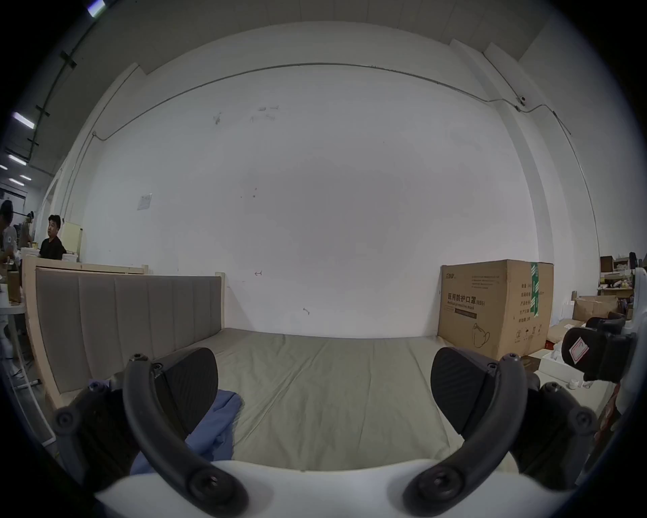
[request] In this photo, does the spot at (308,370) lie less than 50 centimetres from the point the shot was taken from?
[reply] no
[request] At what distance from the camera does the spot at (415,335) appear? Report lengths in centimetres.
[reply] 116.4 centimetres
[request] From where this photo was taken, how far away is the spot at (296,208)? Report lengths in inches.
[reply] 49.8 inches
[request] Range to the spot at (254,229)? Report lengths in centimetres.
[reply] 126.6 centimetres
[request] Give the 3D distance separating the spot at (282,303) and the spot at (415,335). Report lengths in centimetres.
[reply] 93.8 centimetres
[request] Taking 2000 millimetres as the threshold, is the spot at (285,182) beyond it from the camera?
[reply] no
